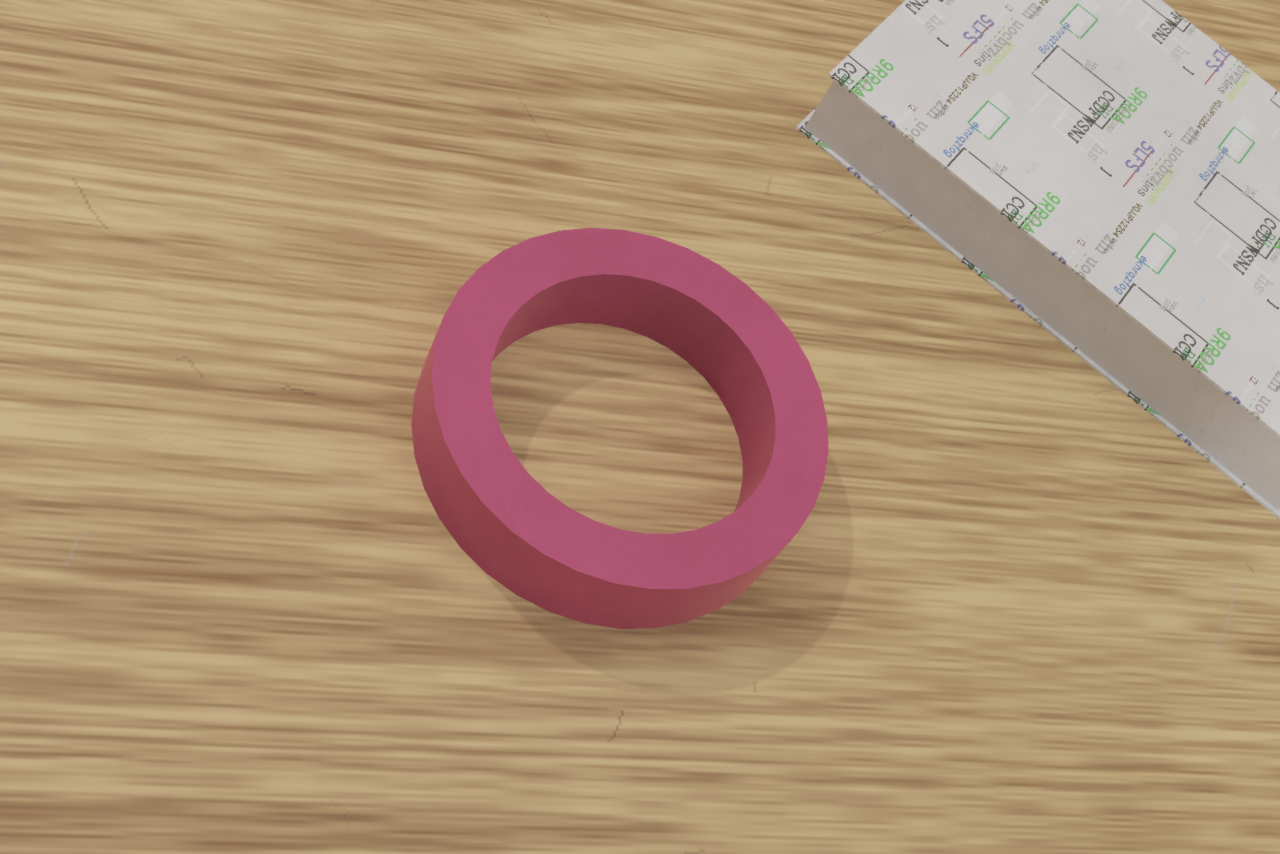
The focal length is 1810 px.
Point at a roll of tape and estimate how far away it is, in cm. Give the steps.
Position in the image: (562, 539)
Edges: (434, 338), (803, 522)
Span in the image = sqrt((803 - 434)^2 + (522 - 338)^2) = 412 px
Physical span ≈ 10.3 cm
Depth = focal length * physical span / span in the image = 1810 * 10.3 / 412 = 45.2 cm
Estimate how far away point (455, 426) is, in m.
0.439
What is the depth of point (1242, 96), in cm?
59.2
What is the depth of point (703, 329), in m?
0.488
